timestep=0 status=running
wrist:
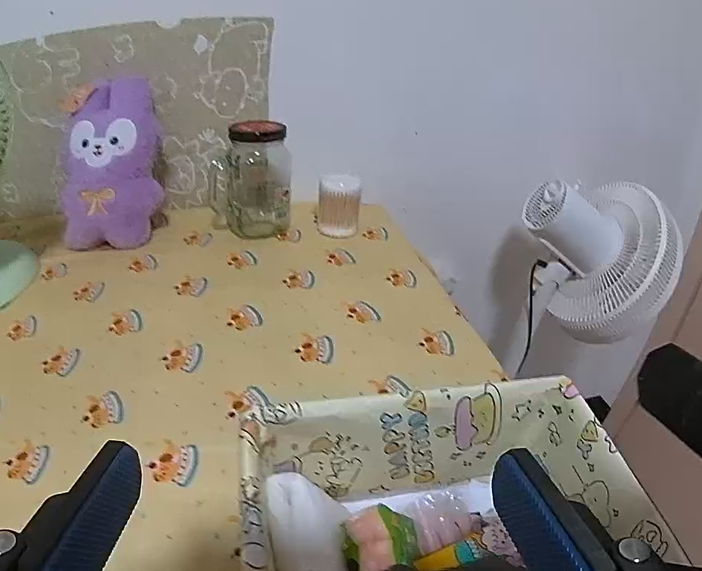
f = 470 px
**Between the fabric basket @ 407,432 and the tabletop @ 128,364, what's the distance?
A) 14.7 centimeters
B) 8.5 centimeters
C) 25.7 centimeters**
C)

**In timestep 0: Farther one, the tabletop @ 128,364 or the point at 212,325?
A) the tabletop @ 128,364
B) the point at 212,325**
B)

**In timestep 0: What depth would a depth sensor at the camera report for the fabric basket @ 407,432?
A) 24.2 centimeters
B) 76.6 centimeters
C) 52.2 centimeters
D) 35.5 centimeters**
A)

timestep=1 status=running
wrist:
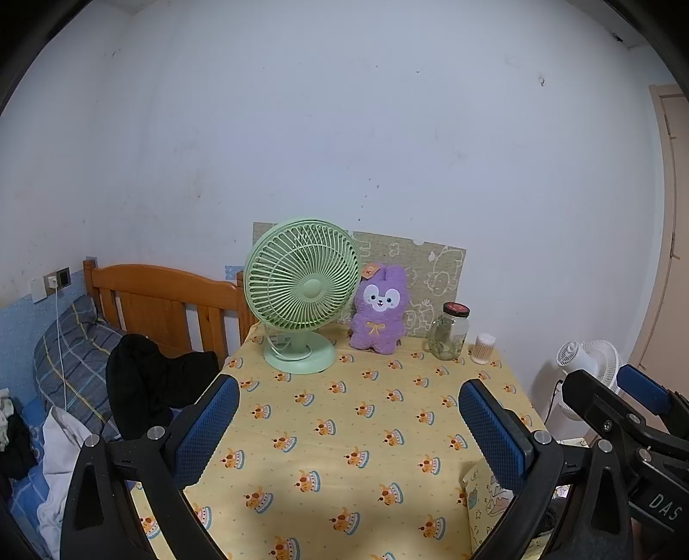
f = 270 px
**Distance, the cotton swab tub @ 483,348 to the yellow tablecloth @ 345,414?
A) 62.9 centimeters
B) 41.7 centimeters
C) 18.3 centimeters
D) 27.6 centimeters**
B)

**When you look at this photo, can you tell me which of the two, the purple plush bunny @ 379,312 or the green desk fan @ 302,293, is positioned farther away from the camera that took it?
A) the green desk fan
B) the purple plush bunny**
B)

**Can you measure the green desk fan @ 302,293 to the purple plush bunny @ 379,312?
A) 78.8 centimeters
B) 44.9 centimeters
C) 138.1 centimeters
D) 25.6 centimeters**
D)

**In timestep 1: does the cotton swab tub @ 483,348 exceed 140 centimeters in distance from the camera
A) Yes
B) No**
B)

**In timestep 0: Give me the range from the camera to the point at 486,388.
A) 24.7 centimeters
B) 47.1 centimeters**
A)

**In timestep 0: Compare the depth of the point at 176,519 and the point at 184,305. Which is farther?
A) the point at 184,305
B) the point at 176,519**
A)

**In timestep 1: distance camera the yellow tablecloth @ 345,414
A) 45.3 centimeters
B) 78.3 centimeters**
A)

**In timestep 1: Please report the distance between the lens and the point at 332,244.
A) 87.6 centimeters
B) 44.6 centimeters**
B)

